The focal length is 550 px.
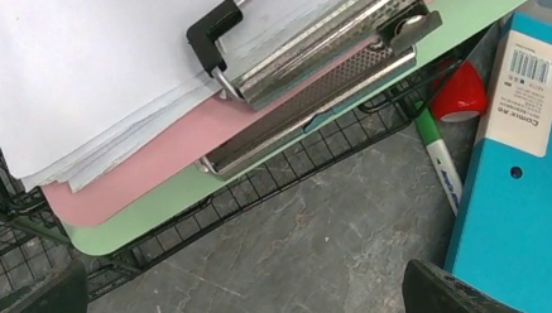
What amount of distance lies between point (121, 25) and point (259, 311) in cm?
24.1

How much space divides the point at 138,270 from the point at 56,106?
0.219 meters

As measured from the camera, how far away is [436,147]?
14.90 inches

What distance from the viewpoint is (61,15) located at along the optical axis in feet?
0.541

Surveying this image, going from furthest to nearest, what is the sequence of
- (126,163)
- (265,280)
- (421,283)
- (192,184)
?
(265,280)
(192,184)
(126,163)
(421,283)

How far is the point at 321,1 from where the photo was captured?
0.147m

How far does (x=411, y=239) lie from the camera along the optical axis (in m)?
0.370

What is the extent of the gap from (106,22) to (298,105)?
0.203ft

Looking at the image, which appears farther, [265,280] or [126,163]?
[265,280]

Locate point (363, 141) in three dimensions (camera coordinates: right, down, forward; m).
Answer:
(0.060, -0.009, 0.385)

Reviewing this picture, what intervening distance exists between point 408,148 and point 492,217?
0.075 metres

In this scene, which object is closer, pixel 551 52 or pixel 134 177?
pixel 134 177

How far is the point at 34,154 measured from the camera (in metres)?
0.150

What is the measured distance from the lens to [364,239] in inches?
14.52

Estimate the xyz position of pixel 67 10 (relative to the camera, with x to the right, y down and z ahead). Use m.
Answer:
(-0.063, -0.043, 0.165)

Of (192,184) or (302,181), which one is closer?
(192,184)

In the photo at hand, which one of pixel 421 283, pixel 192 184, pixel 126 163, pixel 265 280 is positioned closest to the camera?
pixel 421 283

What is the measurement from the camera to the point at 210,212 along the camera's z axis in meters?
0.370

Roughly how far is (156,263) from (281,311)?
89 mm

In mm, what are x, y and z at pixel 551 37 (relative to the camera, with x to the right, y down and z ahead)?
(185, -79, 382)

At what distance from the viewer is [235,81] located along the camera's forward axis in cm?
14.4

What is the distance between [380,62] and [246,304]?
240 millimetres

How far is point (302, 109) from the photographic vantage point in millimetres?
154
